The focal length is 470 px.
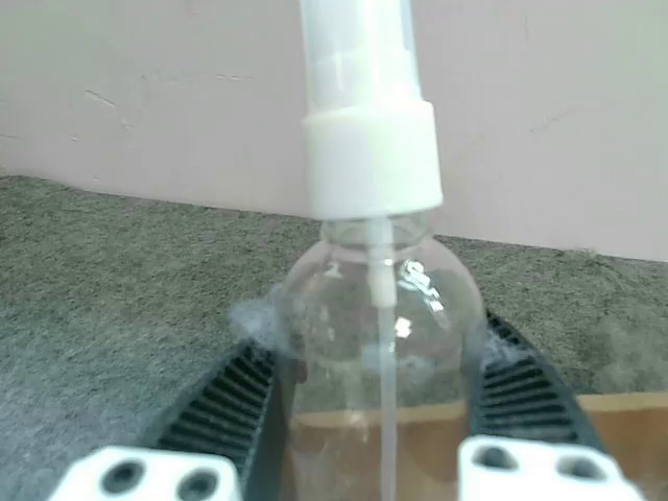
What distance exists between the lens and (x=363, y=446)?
3.99 inches

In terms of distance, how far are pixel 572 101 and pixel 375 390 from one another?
19.7 centimetres

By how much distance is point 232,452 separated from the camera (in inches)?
3.36

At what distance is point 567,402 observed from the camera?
8.4 cm

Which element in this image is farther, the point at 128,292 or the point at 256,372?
the point at 128,292

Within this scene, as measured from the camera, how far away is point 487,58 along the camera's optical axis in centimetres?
22.9

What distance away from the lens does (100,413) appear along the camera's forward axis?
0.657 feet

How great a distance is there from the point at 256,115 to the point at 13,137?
228 millimetres

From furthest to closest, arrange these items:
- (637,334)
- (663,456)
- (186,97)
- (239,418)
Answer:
(186,97)
(637,334)
(663,456)
(239,418)

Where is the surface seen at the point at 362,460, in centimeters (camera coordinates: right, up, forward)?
(0.6, -4.6, 10.3)

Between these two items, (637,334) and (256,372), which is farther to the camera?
(637,334)

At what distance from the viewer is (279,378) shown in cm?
10.5

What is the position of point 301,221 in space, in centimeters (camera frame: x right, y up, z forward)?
(-2.2, 1.9, 31.4)

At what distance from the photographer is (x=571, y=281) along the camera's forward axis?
244 millimetres

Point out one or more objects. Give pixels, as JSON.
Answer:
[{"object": "clear round bottle", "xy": [344, 314]}]

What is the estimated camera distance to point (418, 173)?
0.279ft

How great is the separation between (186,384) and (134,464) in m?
0.138

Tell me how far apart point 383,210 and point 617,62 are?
0.190 m
